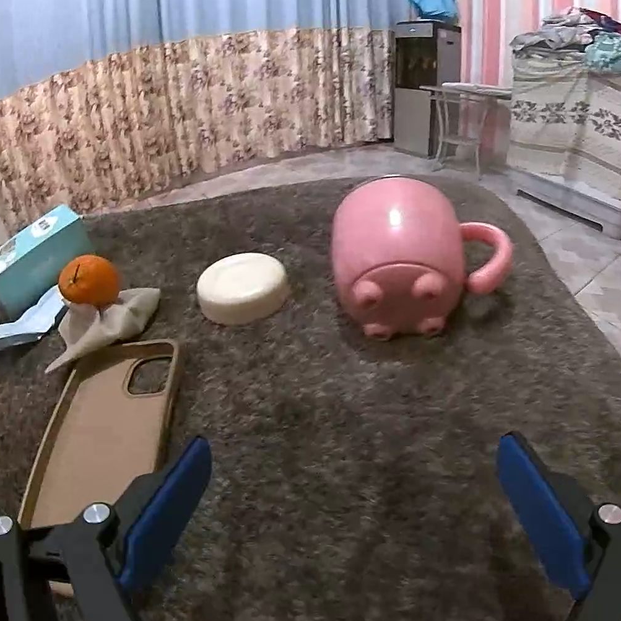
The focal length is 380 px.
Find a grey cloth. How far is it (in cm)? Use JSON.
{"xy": [355, 569], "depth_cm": 11.7}
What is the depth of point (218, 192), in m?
2.02
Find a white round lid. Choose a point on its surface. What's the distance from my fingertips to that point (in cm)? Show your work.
Where the fingertips would meet: at (355, 432), depth ≈ 12.9 cm
White round lid: at (245, 287), depth ≈ 22.9 cm
Ahead = object depth − fingertip depth = 22.9 − 12.9 = 10.0 cm
Right of the fingertips ≈ -6.7 cm
Down from the fingertips ≈ -6.1 cm
Total distance = √(ahead² + right² + down²) = √(10.0² + (-6.7)² + (-6.1)²) = 13.5 cm
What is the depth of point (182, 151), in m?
2.05
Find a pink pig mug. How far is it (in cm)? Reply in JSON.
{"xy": [400, 276], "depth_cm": 18.2}
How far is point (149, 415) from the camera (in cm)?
17.1
